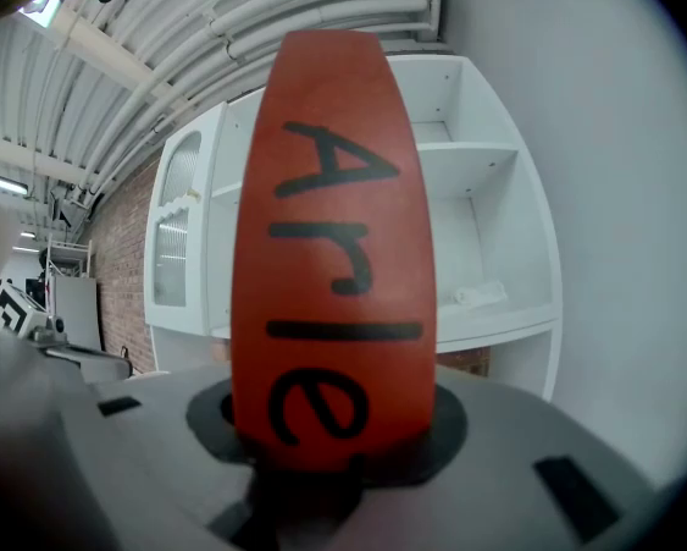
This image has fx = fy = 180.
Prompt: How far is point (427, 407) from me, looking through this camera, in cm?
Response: Approximately 5.4 centimeters.

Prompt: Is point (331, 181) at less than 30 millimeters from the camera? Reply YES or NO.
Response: NO.

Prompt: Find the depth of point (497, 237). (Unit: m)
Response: Approximately 0.374 meters.

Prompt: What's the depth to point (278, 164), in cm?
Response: Approximately 5.6 centimeters.

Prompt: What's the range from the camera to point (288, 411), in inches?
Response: Approximately 2.1 inches.

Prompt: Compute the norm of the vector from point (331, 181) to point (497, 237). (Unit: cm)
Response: Approximately 49.8 centimeters.

